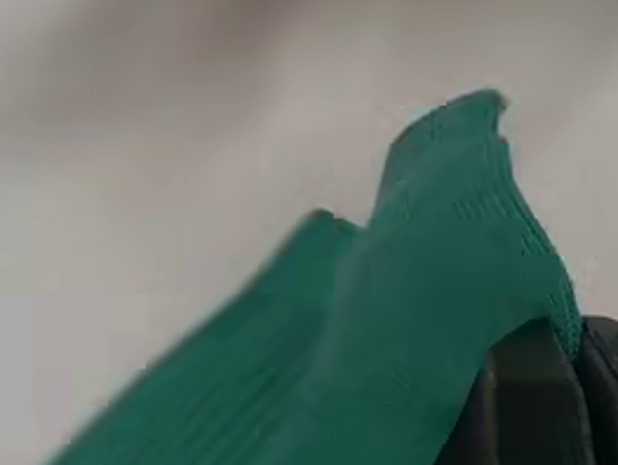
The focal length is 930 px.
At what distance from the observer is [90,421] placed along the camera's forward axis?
179 mm

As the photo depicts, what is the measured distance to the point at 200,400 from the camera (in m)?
0.17

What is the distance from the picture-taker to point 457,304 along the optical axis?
10.0cm

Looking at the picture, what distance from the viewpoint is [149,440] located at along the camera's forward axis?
171mm

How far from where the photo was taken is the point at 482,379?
74mm

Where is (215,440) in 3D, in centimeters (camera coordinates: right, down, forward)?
(-1.5, 3.5, 16.1)

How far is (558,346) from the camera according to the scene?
3.11 inches

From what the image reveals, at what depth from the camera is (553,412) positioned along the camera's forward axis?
0.222 feet

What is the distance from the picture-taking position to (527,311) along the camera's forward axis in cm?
9.0

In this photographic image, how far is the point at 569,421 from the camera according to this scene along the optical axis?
0.07 m
